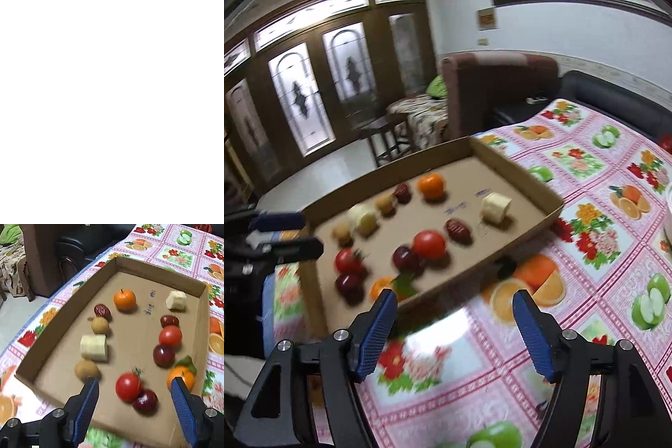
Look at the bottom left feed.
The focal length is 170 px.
[INFO] the cardboard tray near (204, 322) vs the tomato near (128, 387) closest: the tomato
[INFO] width (the tomato near (128, 387)): 3.3 cm
